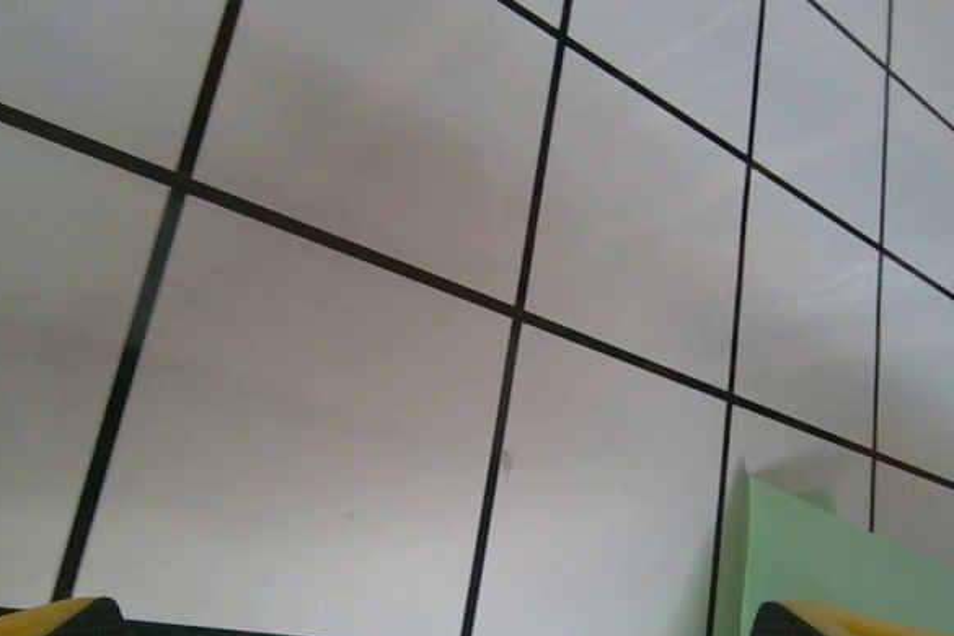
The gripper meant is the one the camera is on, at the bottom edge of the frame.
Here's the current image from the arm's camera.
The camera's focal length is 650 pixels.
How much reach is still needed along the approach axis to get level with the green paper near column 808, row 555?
5.2 inches
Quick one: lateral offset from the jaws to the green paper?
Right 5.8 inches
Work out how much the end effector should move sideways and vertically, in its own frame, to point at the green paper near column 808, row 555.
Right 5.8 inches; down 3.8 inches
